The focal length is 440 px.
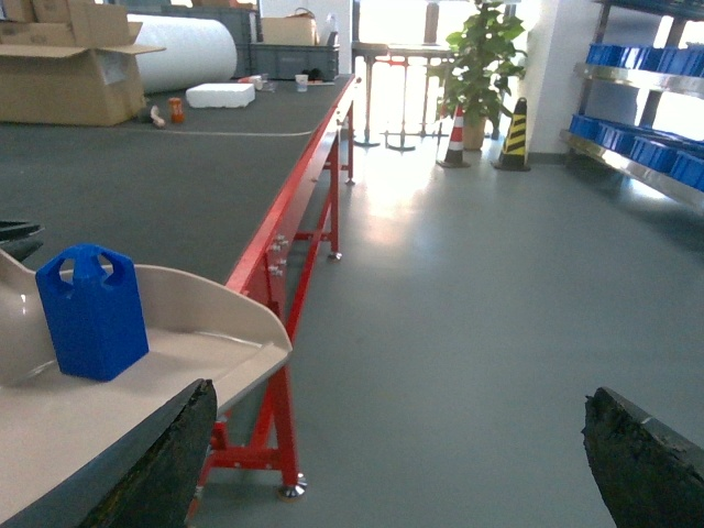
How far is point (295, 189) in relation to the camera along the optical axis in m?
1.02

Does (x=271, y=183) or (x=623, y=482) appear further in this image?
(x=271, y=183)

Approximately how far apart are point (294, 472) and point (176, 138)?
43.21 inches

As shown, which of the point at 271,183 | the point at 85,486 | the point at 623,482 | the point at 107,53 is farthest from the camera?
the point at 107,53

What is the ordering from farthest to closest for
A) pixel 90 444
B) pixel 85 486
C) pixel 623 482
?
pixel 90 444
pixel 623 482
pixel 85 486

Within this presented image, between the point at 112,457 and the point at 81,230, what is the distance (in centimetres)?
88.5

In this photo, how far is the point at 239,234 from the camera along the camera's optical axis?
80.6 centimetres

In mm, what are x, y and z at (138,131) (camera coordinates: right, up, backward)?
(-764, 487, -1488)

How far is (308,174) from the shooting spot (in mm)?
1189

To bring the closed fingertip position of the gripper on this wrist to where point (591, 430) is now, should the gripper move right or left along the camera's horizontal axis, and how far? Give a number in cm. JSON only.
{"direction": "right", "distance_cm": 4.5}

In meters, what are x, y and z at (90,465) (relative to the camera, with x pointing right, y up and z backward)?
(-0.043, -0.030, -0.069)

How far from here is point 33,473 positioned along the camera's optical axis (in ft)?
0.79

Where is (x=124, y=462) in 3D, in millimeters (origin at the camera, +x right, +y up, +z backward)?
(-38, -31, -70)

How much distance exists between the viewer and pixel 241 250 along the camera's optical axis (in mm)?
756

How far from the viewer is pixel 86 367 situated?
0.30 meters

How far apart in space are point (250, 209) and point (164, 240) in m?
0.19

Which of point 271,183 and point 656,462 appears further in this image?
point 271,183

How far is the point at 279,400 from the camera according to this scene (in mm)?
1023

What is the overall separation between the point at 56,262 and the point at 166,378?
10.6 cm

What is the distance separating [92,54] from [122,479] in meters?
1.75

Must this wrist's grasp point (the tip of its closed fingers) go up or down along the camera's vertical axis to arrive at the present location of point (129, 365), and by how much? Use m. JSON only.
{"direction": "down", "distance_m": 0.044}

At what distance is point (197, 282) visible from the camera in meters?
0.34

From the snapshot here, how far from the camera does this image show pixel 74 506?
0.06 m

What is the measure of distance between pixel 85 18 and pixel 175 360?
5.174 feet

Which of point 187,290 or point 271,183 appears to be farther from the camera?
point 271,183

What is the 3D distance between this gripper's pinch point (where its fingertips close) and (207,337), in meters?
0.28

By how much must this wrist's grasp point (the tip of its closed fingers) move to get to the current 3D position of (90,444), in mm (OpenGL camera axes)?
(-169, -78, -156)
